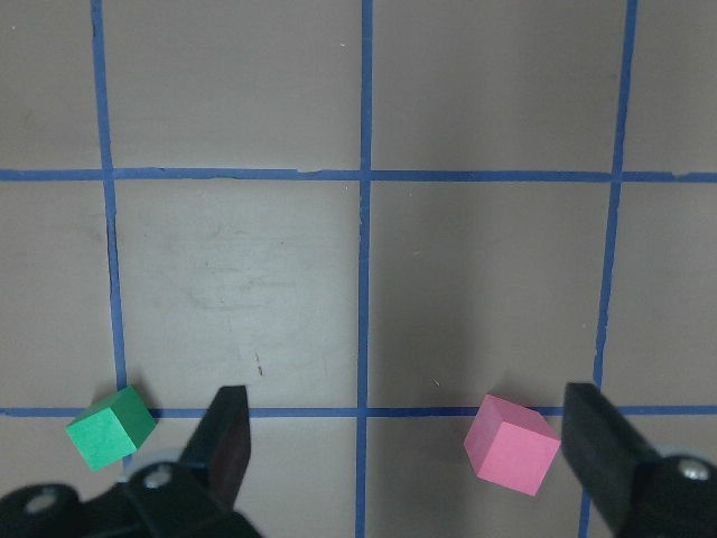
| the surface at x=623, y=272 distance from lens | 51.3 cm |
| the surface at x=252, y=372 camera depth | 52.0 cm |
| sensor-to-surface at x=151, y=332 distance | 51.0 cm |
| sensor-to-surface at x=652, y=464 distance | 10.6 cm |
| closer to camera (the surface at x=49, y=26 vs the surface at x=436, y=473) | The surface at x=49, y=26 |
